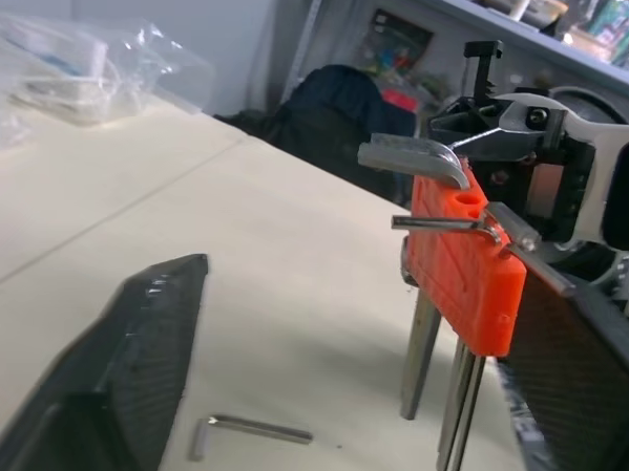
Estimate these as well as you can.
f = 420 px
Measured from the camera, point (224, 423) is 0.237 m away.
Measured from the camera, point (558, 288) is 0.071 m away.
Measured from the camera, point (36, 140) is 0.420 m away.
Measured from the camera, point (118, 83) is 0.538 m away.
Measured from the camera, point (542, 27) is 1.234 m away.
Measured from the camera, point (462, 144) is 0.137 m away.
